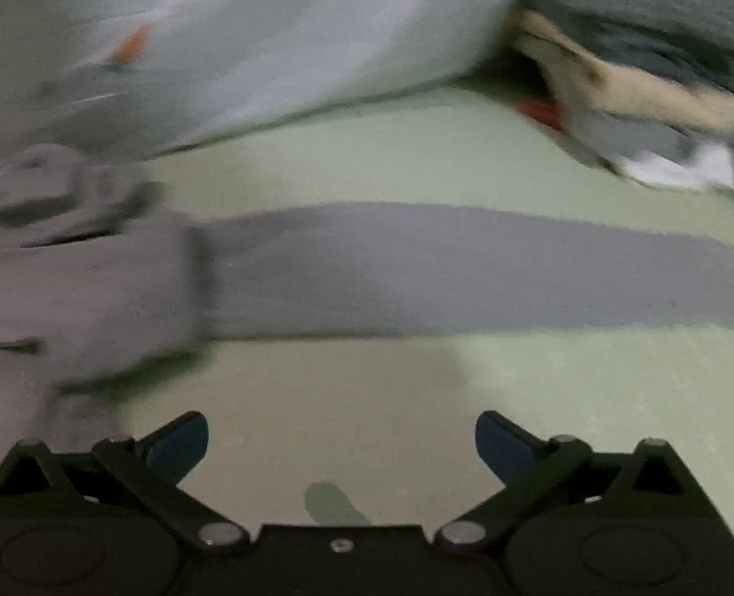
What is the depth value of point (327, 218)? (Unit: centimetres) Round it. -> 32 cm.
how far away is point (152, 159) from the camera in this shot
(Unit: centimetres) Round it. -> 44 cm.
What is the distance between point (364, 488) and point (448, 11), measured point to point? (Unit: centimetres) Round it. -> 50 cm.
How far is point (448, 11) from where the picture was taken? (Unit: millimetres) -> 403 mm.
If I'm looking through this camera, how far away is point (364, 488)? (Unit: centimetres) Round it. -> 19 cm.
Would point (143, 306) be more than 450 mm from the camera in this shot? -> No.
